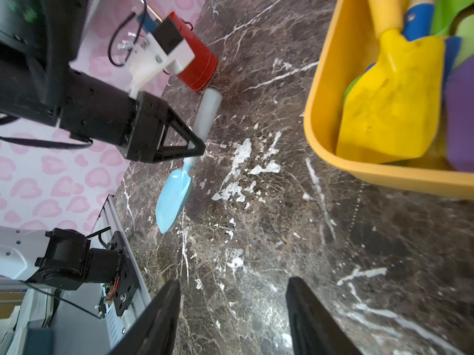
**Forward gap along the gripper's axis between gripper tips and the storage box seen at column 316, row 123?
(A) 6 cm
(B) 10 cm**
(B) 10 cm

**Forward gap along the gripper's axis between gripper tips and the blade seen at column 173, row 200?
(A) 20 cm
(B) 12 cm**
(A) 20 cm

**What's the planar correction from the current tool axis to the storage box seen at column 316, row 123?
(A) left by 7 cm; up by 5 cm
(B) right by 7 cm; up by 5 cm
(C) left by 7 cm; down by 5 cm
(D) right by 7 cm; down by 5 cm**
(B) right by 7 cm; up by 5 cm

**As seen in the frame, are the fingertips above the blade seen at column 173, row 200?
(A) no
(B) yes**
(A) no

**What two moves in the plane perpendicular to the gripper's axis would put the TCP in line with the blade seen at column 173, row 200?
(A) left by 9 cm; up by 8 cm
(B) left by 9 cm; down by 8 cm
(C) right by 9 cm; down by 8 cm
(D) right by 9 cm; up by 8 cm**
(B) left by 9 cm; down by 8 cm

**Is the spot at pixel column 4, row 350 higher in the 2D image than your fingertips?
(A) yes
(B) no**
(B) no

